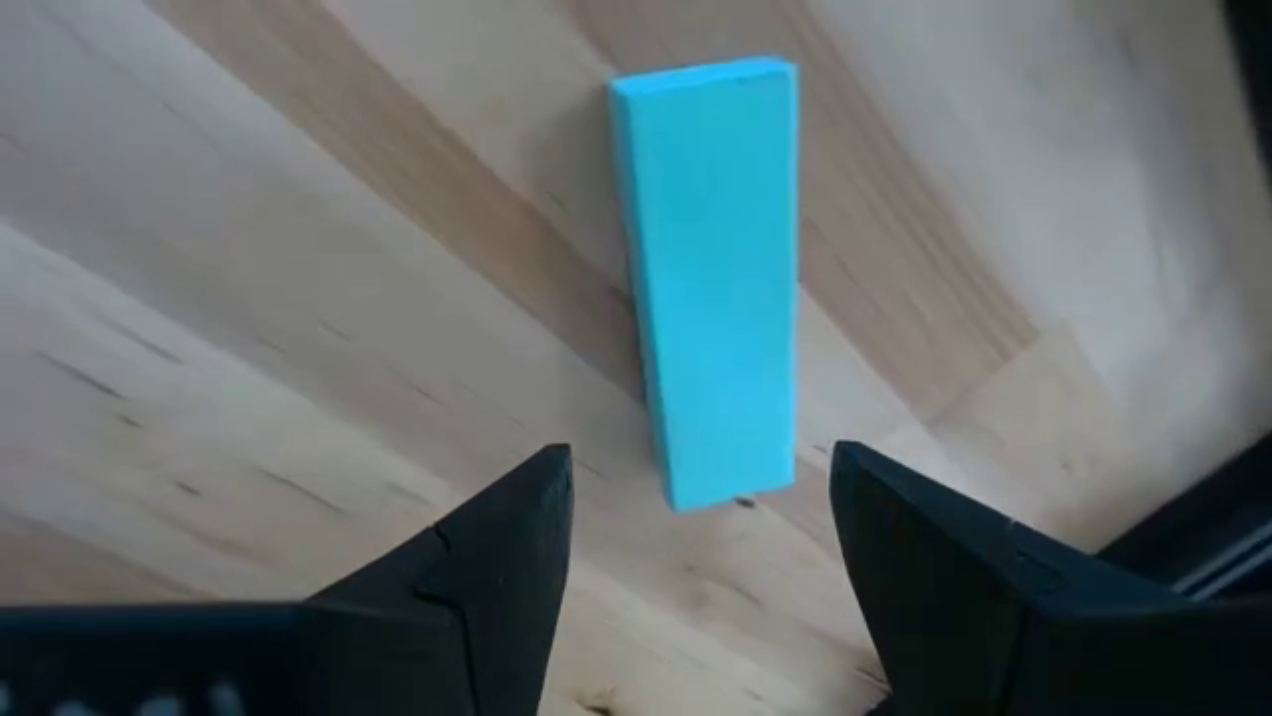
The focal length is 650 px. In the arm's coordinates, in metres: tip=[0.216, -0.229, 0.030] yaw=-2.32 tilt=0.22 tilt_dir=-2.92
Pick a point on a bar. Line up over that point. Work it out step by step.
Bar: pixel (706, 275)
Going straight down, the gripper lands at: (681, 396)
Error right in the image ≈ 0.004 m
Error up in the image ≈ 0.025 m
Image right, in the arm's axes = (cos(yaw), sin(yaw)) = (cos(-2.32), sin(-2.32)) = (-0.681, -0.732)
Image up, in the arm's axes = (-sin(yaw), cos(yaw)) = (0.732, -0.681)
Move = error right * image right + error up * image up = 0.004 * (-0.681, -0.732) + 0.025 * (0.732, -0.681) = (0.016, -0.020) m
New position = tip + move = (0.216, -0.229) + (0.016, -0.020) = (0.232, -0.249) m
Length of the move = sqrt(0.016^2 + (-0.020)^2) = 0.026 m
Lined up before the move (within 0.02 m)? 0.026 >= 0.02, so no
